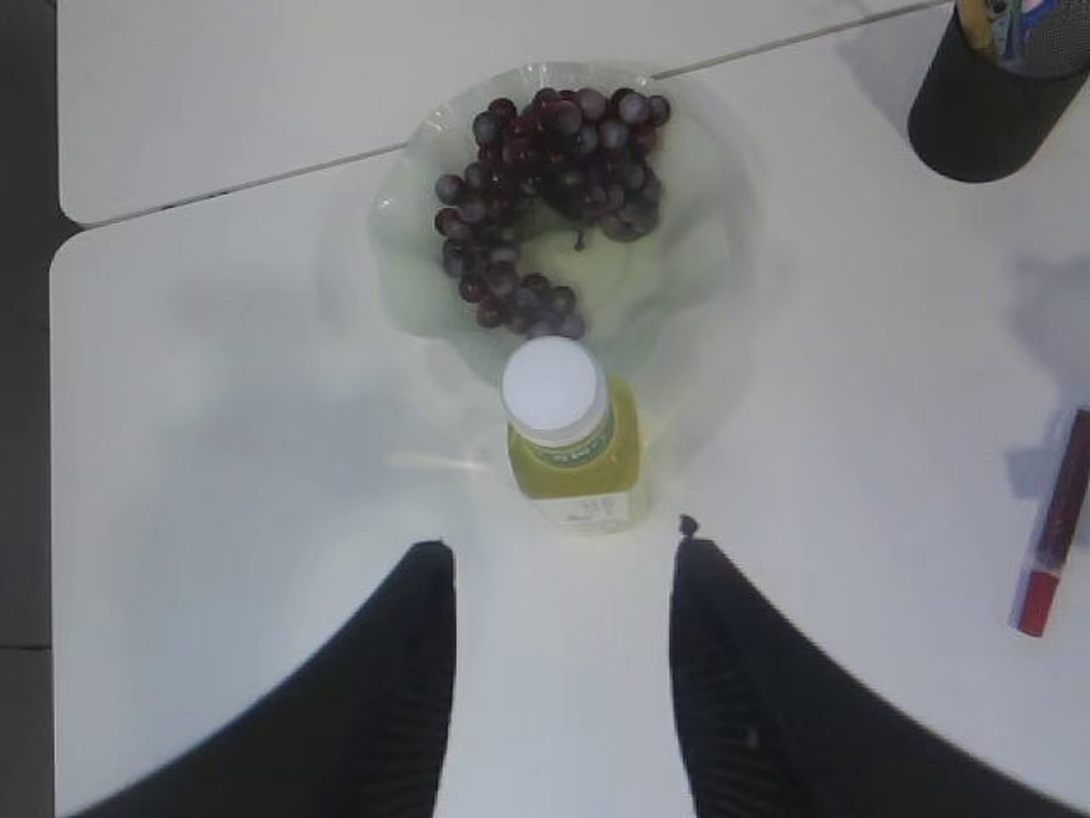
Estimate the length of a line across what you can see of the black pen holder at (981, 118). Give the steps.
Physical size ≈ 7.7 cm
Edges: (924, 80), (1049, 134)
Apparent size = √((1049 − 924)² + (134 − 80)²) = 136 px
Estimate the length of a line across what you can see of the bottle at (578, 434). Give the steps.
Physical size ≈ 5.9 cm
Edges: (509, 443), (637, 428)
Apparent size = √((637 − 509)² + (443 − 428)²) = 129 px
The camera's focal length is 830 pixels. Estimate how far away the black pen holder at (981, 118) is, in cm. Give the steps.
Distance from the camera = focal length × physical size / apparent size = 830 × 7.7 / 136 = 47.0 cm
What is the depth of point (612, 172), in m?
0.509
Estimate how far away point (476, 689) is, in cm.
48.2
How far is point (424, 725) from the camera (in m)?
0.099
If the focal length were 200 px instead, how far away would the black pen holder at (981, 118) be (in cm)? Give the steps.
Distance from the camera = focal length × physical size / apparent size = 200 × 7.7 / 136 = 11.3 cm
